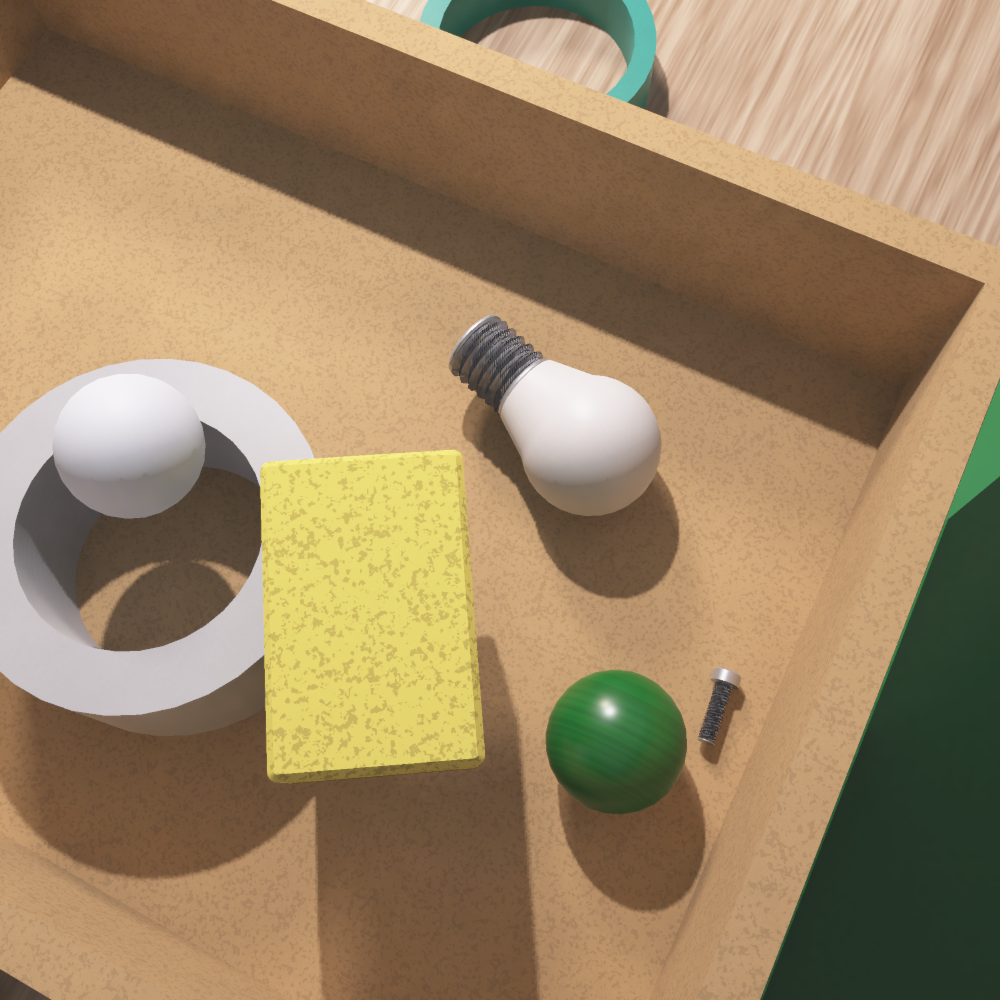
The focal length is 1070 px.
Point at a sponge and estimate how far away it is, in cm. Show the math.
Pixel: (368, 618)
Edge pixels: (356, 456), (377, 776)
Size in pixels = sqrt((377 - 356)**2 + (776 - 456)**2) = 321 px
Physical size ~ 8.5 cm
Distance = focal length * physical size / size in pixels = 1070 * 8.5 / 321 = 28.3 cm
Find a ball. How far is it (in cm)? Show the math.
Pixel: (128, 446)
Edge pixels: (52, 446), (204, 446)
Size in pixels = 204 - 52 = 152 px
Physical size ~ 4.1 cm
Distance = focal length * physical size / size in pixels = 1070 * 4.1 / 152 = 28.9 cm
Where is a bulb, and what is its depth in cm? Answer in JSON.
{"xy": [562, 421], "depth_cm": 33.6}
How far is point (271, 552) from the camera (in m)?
0.287
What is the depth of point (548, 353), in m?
0.394
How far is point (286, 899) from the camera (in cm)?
33.3
